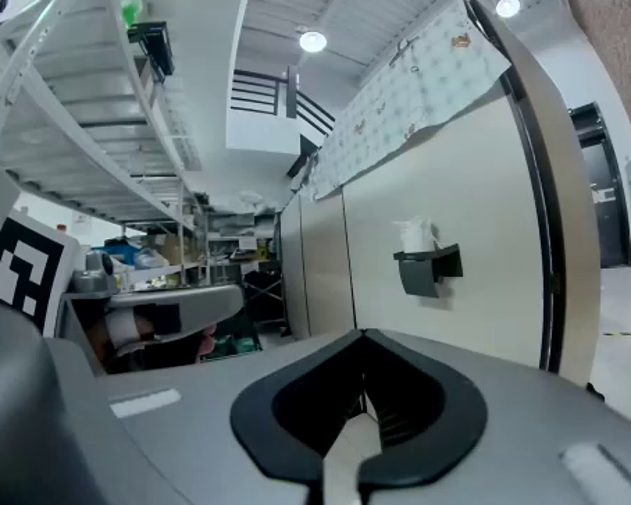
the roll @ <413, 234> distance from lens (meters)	0.52
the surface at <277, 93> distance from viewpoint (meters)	3.06
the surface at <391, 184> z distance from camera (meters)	0.72
